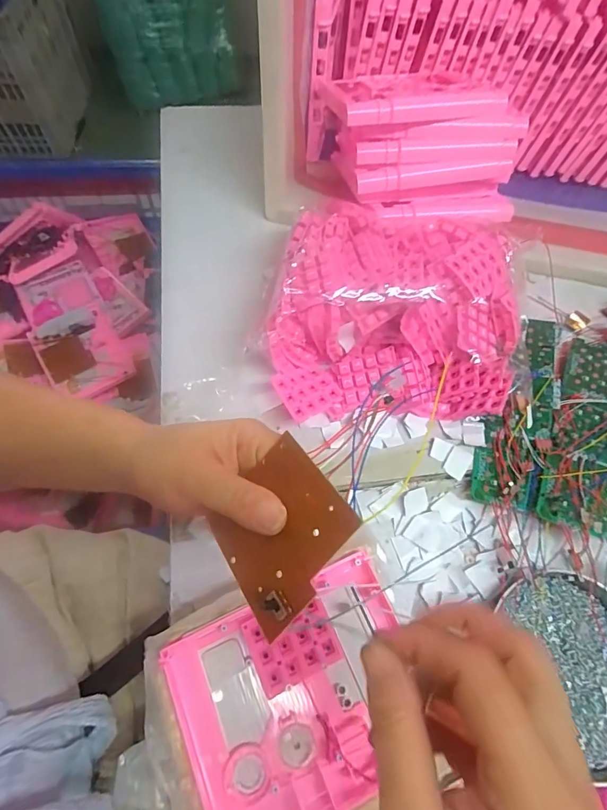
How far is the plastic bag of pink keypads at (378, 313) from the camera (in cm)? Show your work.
Edges: (268, 321), (520, 321)
Real size ≈ 24.5 cm
Size in the image = 520 - 268 = 252 px
Focal length ≈ 420 px
Depth = focal length * real size / size in the image = 420 * 24.5 / 252 = 40.8 cm
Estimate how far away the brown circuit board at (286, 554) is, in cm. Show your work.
Edges: (288, 433), (270, 642)
Real size ≈ 10.4 cm
Size in the image = sqrt((288 - 270)^2 + (642 - 433)^2) = 210 px
Depth = focal length * real size / size in the image = 420 * 10.4 / 210 = 20.8 cm
